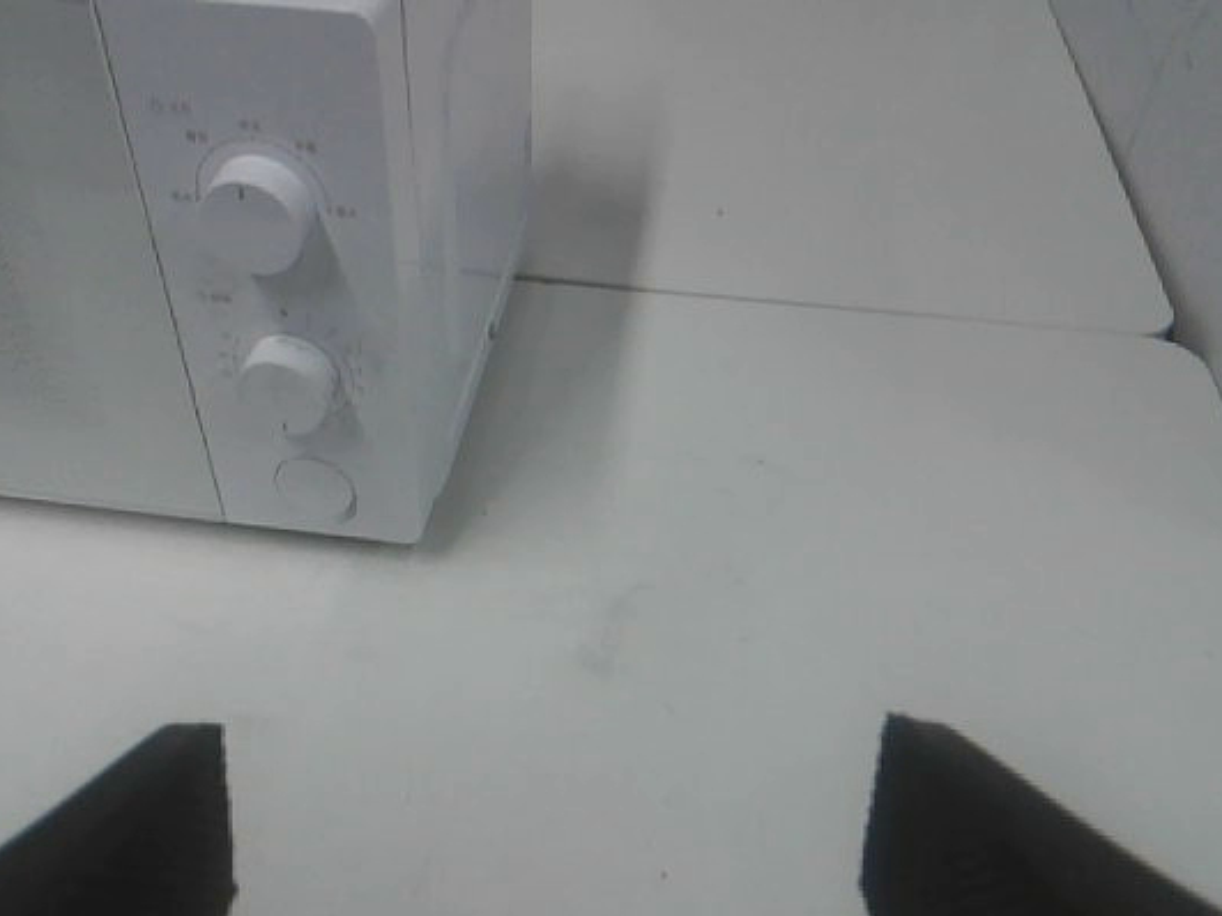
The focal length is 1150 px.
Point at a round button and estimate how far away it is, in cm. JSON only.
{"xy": [256, 212], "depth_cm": 39.2}
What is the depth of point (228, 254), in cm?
40.5
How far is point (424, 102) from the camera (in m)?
0.428
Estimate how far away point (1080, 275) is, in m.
0.708
